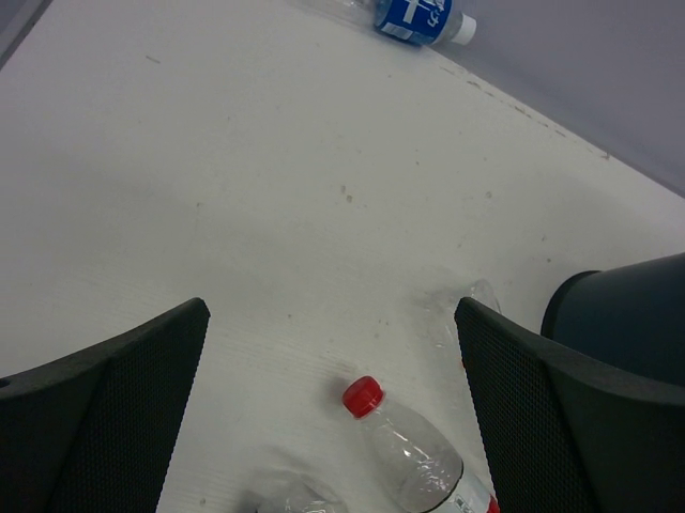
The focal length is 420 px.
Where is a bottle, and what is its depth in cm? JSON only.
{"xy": [424, 475], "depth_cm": 31.7}
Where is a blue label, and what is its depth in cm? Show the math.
Location: (414, 21)
Edge pixels: (376, 22), (445, 22)
Apparent span = 445 − 376 = 69 px
Physical span ≈ 7.8 cm
Distance from the camera = focal length × physical span ÷ apparent span = 420 × 7.8 ÷ 69 = 47.5 cm
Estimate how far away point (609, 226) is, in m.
0.557
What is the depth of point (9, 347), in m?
0.285
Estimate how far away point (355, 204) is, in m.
0.418
